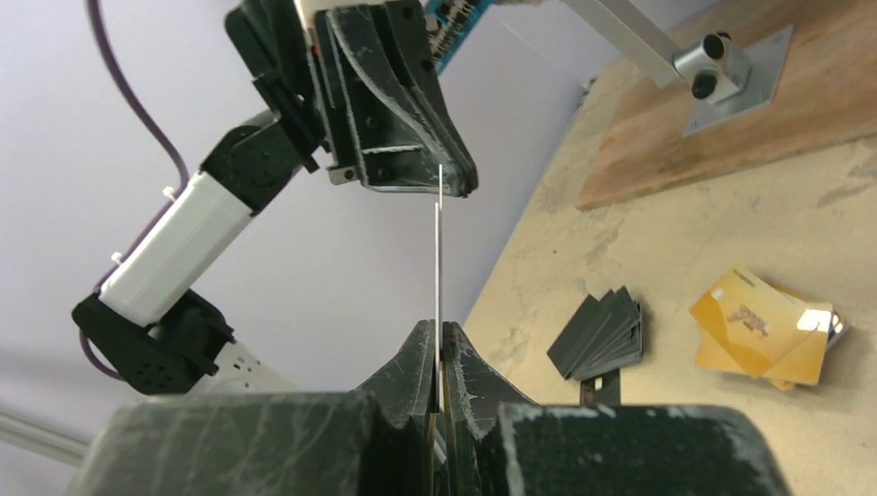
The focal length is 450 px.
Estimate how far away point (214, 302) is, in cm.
76.9
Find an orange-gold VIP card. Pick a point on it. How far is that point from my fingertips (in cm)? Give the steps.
Where the fingertips would meet: pixel (441, 333), depth ≈ 14.8 cm
Orange-gold VIP card: pixel (765, 328), depth ≈ 30.6 cm
Ahead = object depth − fingertip depth = 30.6 − 14.8 = 15.8 cm
Right of the fingertips ≈ 22.2 cm
Down from the fingertips ≈ 2.5 cm
Total distance = √(ahead² + right² + down²) = √(15.8² + 22.2² + 2.5²) = 27.4 cm
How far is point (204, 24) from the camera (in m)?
0.746
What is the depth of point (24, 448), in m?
0.679
